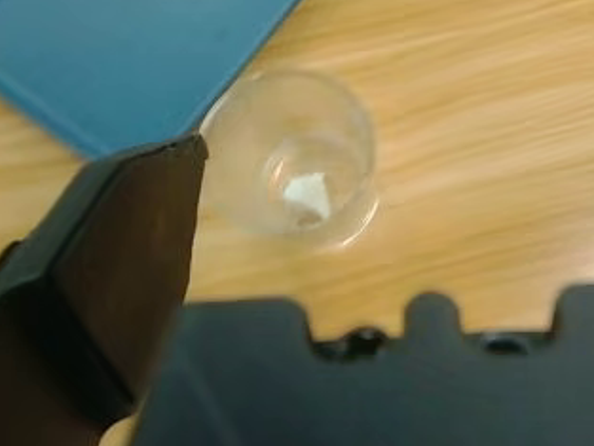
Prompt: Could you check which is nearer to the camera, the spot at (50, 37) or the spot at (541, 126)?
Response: The spot at (541, 126).

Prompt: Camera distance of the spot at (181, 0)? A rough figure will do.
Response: 14 inches.

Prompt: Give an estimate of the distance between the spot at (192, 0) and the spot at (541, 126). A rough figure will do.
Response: 9 inches.

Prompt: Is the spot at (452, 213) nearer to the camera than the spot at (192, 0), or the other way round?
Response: The spot at (452, 213).

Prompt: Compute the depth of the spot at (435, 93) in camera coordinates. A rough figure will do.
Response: 12 inches.

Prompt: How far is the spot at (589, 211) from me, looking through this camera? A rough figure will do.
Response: 11 inches.

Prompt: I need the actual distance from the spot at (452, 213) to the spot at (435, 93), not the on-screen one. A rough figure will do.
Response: 3 inches.

